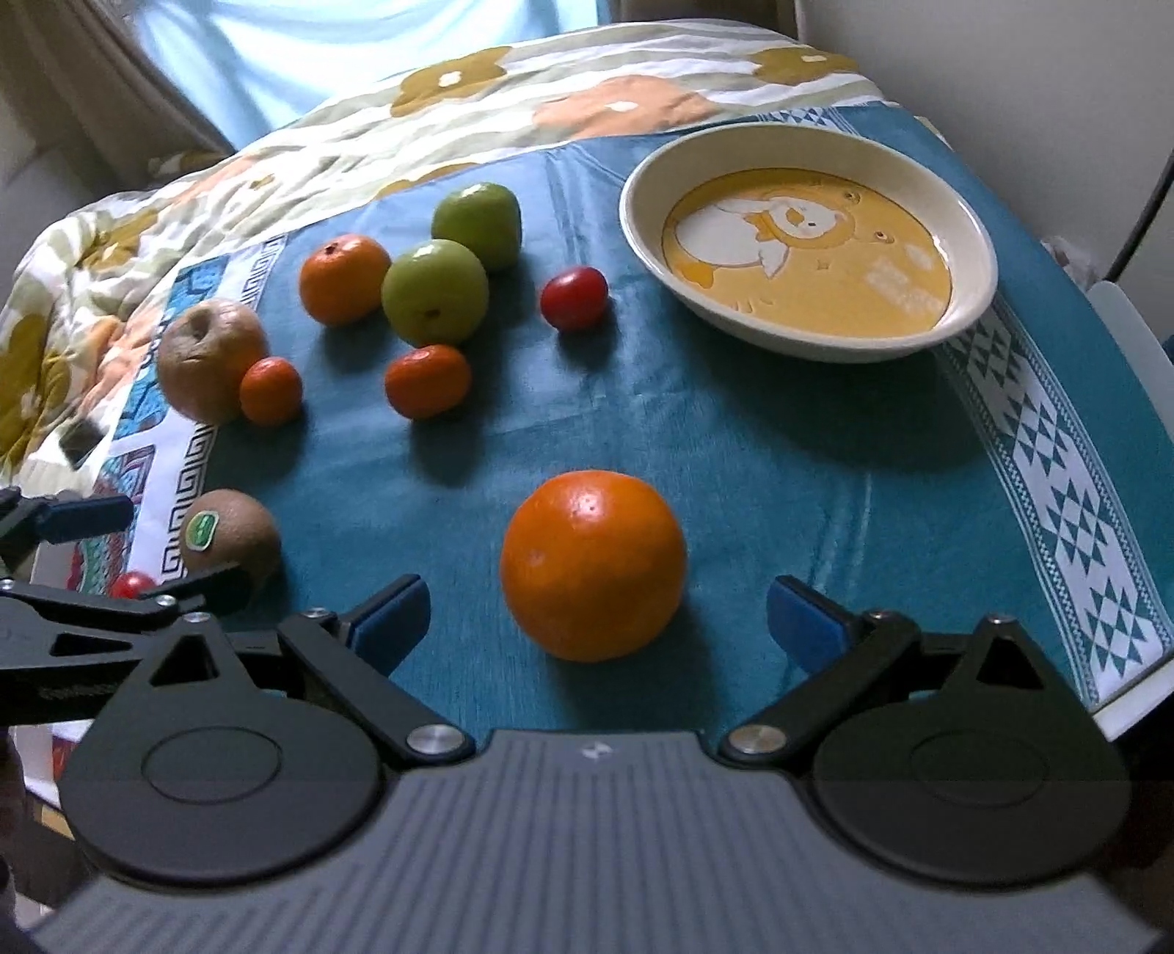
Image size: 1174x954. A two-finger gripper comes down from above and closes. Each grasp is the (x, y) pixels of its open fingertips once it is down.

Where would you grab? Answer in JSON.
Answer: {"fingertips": [[485, 625], [708, 528]]}

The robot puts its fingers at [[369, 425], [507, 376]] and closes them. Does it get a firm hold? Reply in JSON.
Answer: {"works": true}

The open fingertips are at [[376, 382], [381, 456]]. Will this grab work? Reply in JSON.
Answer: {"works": false, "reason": "slips"}

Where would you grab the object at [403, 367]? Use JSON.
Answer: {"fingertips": [[373, 429], [500, 363]]}

